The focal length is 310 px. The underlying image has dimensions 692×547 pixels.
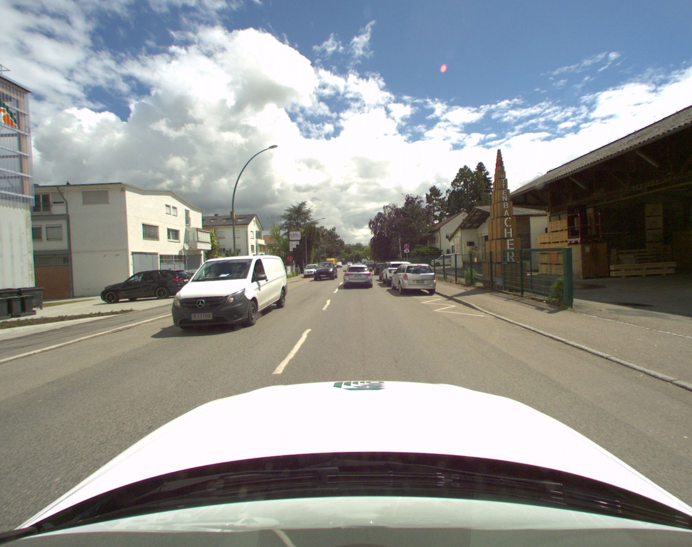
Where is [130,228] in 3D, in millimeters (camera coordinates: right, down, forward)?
(-19418, -4037, 28561)

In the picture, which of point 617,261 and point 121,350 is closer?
point 121,350

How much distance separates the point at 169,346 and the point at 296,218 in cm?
5730

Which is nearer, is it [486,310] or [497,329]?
[497,329]

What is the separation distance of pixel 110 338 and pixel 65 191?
1152 inches

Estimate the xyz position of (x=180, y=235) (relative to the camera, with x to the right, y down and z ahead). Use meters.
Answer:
(-19.25, -4.35, 36.68)

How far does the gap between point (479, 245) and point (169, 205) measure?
3636 centimetres

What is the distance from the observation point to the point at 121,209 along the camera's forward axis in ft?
91.8

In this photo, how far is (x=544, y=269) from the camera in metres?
10.1

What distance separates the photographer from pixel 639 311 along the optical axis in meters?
7.73

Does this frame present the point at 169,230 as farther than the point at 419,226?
No

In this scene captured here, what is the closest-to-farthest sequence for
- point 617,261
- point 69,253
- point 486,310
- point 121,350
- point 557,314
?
point 121,350 < point 557,314 < point 486,310 < point 617,261 < point 69,253

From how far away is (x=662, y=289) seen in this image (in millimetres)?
11312

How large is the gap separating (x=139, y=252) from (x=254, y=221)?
36866 mm

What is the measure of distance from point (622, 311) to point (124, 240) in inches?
1329

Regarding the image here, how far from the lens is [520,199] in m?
22.2

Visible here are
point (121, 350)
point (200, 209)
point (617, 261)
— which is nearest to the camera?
point (121, 350)

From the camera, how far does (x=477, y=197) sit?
2669 inches

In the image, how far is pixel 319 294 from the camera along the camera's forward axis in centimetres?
1505

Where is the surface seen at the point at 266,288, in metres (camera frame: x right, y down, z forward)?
(-2.36, 0.44, 9.39)

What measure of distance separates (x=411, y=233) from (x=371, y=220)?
9.29 metres

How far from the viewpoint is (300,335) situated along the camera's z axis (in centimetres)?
672

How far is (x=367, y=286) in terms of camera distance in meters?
19.6
